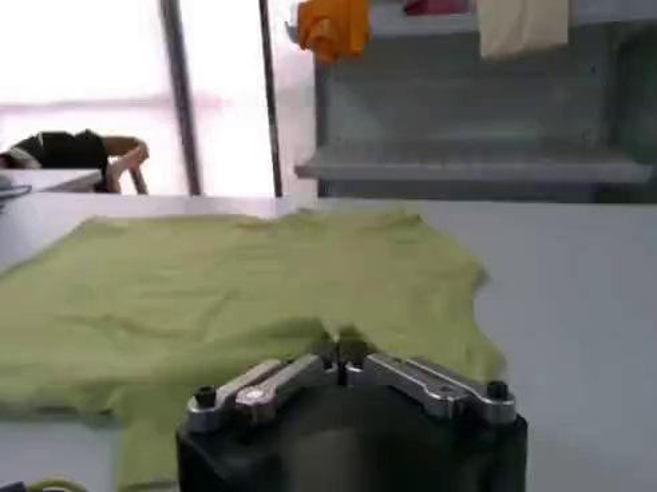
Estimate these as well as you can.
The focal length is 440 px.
Comparing pixel [155, 40] and pixel [238, 234], the more distant object is pixel [155, 40].
Of pixel [16, 436] and pixel [34, 231], the camera is farther from pixel [34, 231].
Measured from the camera, the closer of pixel [220, 293] and pixel [261, 246] is pixel [220, 293].
The distance of pixel [220, 293] from pixel [238, 234] is about sixteen centimetres.
